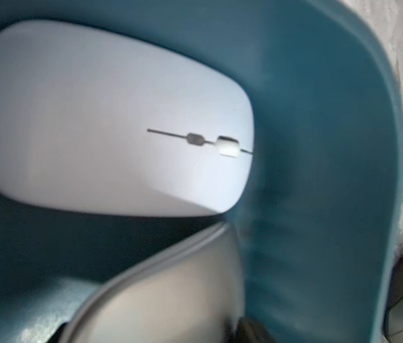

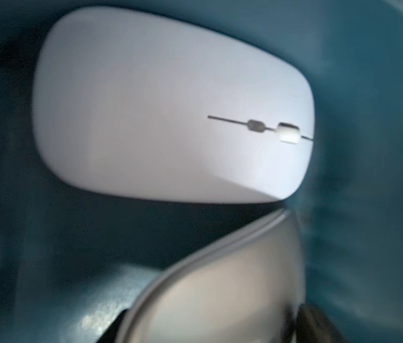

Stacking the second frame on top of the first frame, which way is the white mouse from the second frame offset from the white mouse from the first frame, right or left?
Right
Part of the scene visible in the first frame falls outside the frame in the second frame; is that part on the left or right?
Right
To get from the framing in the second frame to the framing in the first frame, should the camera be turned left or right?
Right
